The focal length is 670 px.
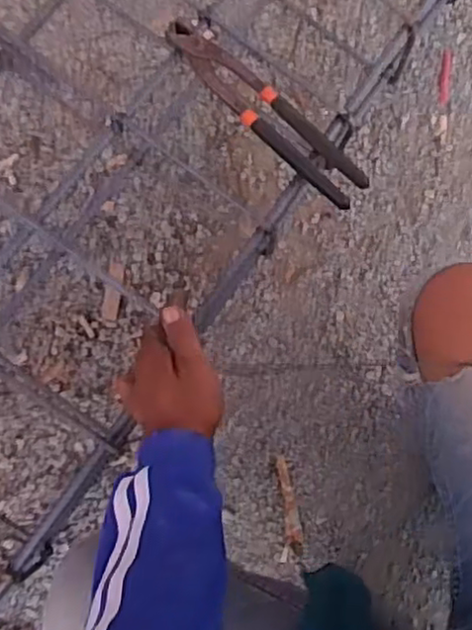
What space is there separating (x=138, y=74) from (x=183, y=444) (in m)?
0.603

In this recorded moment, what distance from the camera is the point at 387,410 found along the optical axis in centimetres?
83.7

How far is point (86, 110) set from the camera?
0.921 metres

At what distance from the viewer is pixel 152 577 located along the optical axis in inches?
17.10

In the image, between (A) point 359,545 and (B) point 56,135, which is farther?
(B) point 56,135

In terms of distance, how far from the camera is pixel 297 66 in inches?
36.83

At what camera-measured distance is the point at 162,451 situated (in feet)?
1.609

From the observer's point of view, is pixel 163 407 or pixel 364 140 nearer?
pixel 163 407

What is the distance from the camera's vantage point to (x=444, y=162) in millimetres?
891

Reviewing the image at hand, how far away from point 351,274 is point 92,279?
326 mm

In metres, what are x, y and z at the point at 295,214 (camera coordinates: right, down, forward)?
(0.082, -0.131, 0.887)

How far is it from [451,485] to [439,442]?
3.4cm

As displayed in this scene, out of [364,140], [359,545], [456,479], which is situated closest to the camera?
[456,479]

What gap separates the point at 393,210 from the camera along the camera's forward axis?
881 millimetres

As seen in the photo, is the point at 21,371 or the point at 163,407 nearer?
the point at 163,407

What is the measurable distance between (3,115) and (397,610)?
79.7 cm

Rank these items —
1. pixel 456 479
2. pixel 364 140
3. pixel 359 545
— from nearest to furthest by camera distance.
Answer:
pixel 456 479, pixel 359 545, pixel 364 140

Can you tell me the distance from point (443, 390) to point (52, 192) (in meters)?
0.615

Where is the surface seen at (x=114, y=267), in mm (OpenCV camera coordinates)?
(-146, -58, 883)

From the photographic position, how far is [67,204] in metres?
0.899

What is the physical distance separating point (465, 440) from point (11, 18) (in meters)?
0.836

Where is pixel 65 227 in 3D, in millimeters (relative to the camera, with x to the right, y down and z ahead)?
(-206, -107, 893)

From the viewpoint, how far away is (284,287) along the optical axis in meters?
0.868
